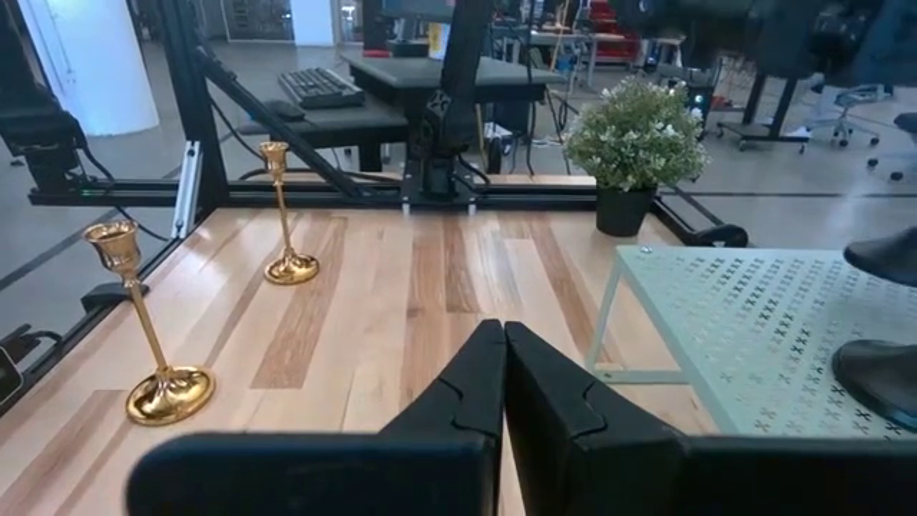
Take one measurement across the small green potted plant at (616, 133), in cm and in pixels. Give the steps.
True span ≈ 14.4 cm
Endpoints: (589, 105), (664, 184)
Span in the image = √((664 − 589)² + (184 − 105)²) = 109 px
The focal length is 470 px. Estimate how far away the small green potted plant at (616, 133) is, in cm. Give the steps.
Distance = focal length × true span ÷ span in the image = 470 × 14.4 ÷ 109 = 62.1 cm
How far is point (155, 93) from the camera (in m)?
3.765
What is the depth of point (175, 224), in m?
0.646
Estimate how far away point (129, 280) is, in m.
0.329
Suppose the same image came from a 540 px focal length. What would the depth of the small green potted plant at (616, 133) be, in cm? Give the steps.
Distance = focal length × true span ÷ span in the image = 540 × 14.4 ÷ 109 = 71.3 cm
